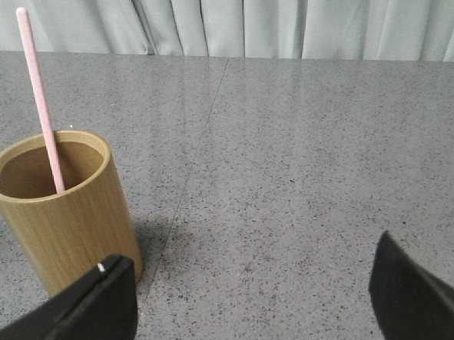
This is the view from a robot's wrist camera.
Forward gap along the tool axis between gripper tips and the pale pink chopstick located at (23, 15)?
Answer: It's 7.6 inches.
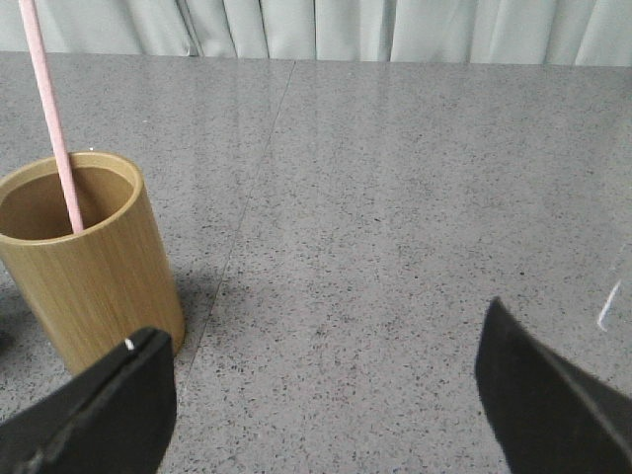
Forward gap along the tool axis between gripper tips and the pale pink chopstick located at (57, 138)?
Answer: It's 7.1 inches.
